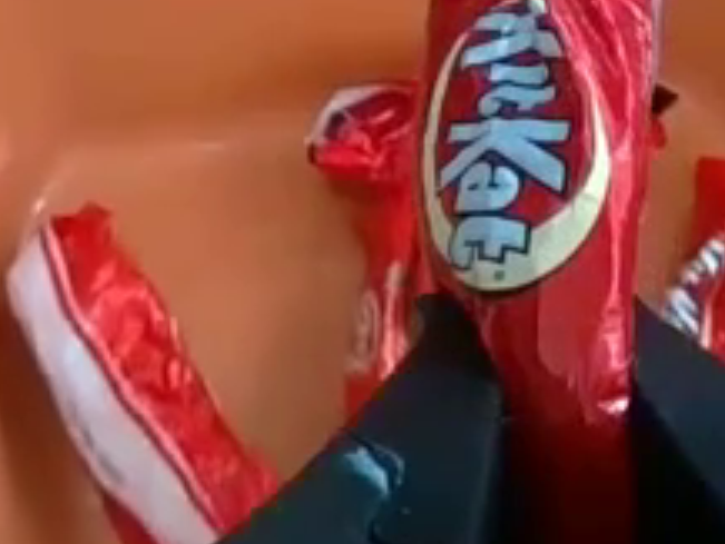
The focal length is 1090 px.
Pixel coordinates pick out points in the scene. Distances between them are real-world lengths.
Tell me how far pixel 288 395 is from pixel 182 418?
0.04 m

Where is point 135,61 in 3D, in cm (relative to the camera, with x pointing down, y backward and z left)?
(-4.6, -24.1, 4.9)

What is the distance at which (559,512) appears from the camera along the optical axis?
0.09m

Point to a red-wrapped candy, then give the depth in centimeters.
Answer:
(532,145), 9.2 centimeters

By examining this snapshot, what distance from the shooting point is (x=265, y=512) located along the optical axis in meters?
0.07

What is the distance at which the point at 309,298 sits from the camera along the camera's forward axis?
240 mm

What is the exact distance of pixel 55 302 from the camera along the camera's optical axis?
208 mm

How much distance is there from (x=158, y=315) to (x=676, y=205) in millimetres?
124

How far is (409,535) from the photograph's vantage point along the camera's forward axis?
0.207 feet

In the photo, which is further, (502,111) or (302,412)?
(302,412)

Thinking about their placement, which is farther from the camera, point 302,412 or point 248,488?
point 302,412

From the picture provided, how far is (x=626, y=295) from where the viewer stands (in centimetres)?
8.6

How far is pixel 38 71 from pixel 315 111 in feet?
0.22

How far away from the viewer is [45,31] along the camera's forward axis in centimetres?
22.4

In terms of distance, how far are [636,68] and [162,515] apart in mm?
123

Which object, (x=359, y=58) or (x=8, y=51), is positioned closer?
(x=8, y=51)

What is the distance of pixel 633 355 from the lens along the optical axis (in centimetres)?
8.8

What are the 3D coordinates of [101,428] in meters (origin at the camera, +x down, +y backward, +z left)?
(0.026, -0.195, 0.044)
